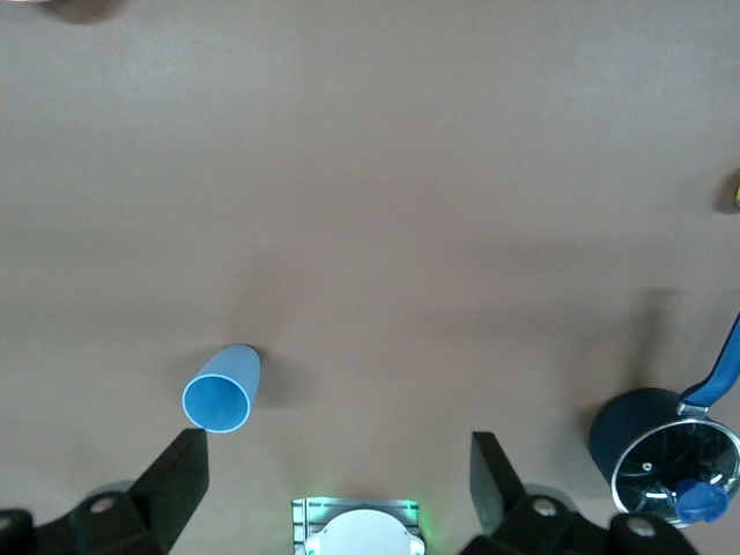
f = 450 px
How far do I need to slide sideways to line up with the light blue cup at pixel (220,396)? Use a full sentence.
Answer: Seen from the wrist camera, the light blue cup at pixel (220,396) is offset from the fingertips by 179 mm left.
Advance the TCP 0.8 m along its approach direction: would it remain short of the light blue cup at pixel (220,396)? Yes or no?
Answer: No
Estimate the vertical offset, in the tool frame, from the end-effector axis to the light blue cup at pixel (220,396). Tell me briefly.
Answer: You'd move 134 mm down.
